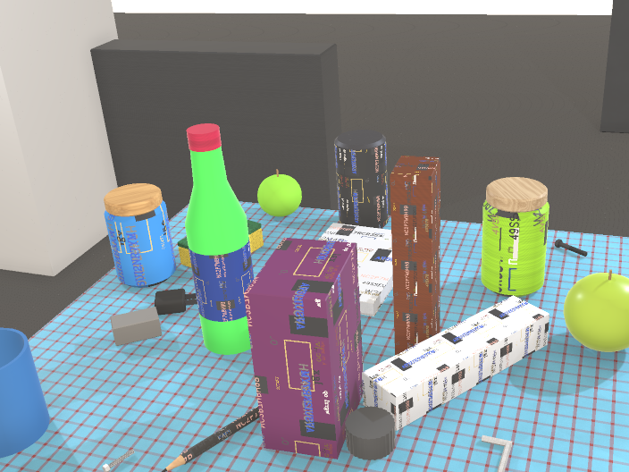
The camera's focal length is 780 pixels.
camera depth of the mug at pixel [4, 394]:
0.66m.
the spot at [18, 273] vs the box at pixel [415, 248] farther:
The spot at [18, 273].
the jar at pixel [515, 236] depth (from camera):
0.81m.
